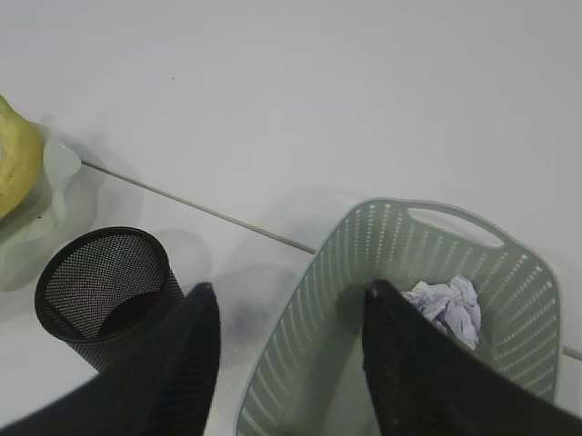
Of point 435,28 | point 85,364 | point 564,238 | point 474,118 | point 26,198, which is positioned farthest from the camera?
point 435,28

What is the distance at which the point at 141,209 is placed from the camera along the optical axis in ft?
1.49

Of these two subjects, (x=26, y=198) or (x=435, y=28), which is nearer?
(x=26, y=198)

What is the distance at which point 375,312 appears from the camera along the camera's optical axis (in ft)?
0.34

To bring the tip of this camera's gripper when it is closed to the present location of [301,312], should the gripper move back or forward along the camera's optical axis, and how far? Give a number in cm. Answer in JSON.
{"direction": "forward", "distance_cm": 18.9}

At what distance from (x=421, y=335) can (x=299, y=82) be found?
51.5 cm

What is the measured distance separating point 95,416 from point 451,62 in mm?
604

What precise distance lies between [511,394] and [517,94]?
544mm

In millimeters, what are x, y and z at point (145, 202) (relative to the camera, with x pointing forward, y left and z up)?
(460, 153, -1)

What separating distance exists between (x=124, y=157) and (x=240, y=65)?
203mm

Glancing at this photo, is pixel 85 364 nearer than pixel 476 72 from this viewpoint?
Yes

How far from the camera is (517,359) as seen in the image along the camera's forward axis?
31.0 centimetres

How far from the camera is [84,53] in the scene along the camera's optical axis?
63.4 cm

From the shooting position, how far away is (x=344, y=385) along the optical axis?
0.34m

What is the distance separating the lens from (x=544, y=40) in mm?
599

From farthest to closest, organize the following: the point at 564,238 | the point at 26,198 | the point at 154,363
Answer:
1. the point at 26,198
2. the point at 564,238
3. the point at 154,363

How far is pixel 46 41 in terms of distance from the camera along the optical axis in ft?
2.15

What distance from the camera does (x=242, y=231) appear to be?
432mm

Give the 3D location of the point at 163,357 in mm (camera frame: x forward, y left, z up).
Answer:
(81, 23, -28)

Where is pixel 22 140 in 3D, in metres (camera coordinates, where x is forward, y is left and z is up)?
(0.427, 0.257, 0.058)

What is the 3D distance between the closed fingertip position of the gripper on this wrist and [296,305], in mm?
184

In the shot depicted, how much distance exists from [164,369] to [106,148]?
0.48 metres

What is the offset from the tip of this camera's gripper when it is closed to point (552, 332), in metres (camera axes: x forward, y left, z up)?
(0.157, -0.161, -0.056)

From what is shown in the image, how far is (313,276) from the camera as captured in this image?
1.030 ft

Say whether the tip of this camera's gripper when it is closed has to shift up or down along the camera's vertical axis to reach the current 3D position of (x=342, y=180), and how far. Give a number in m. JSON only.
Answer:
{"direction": "up", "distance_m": 0.047}

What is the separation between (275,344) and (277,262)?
0.13 metres

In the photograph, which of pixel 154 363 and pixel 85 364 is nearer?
pixel 154 363
